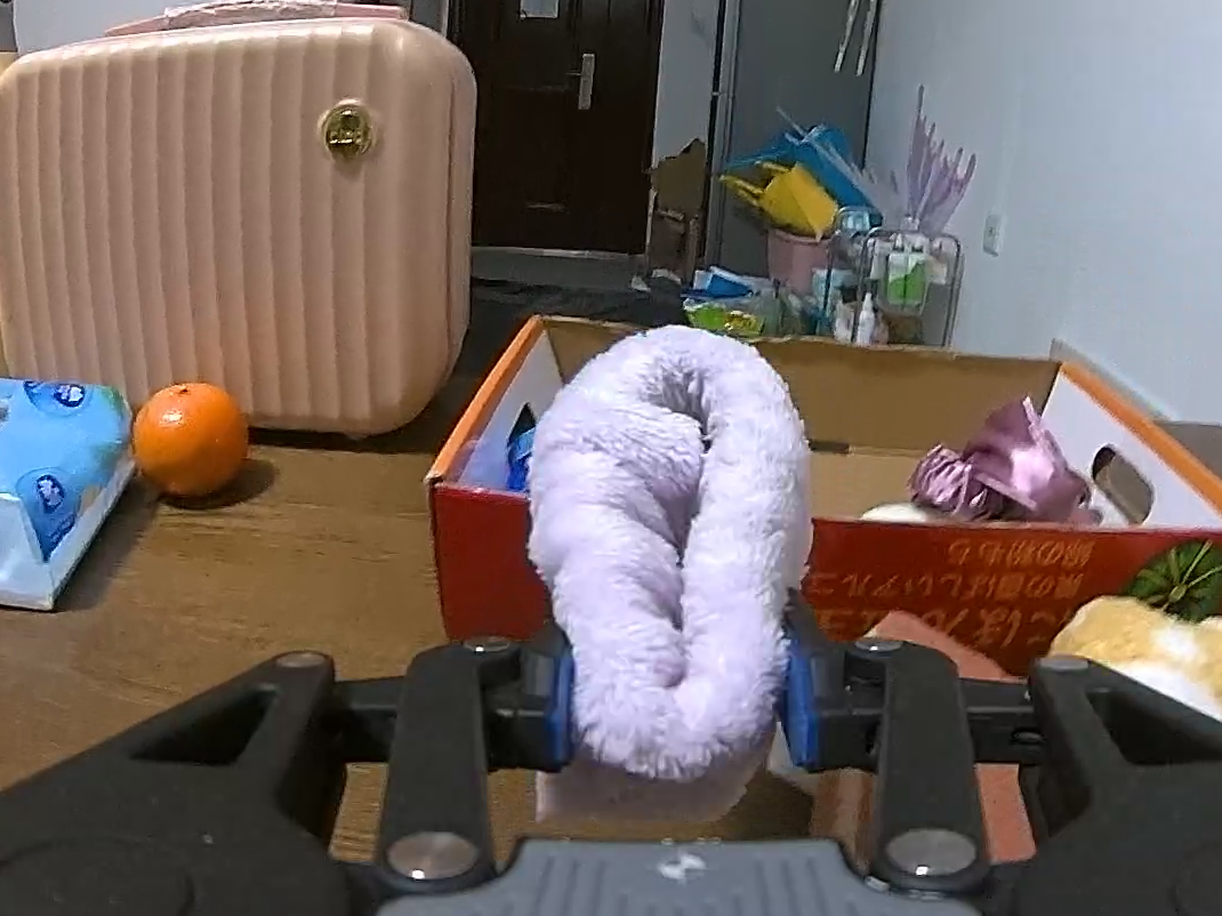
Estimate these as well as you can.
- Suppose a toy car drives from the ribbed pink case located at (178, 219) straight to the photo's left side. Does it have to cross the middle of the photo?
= no
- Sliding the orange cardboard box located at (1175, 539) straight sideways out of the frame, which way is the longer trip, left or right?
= left
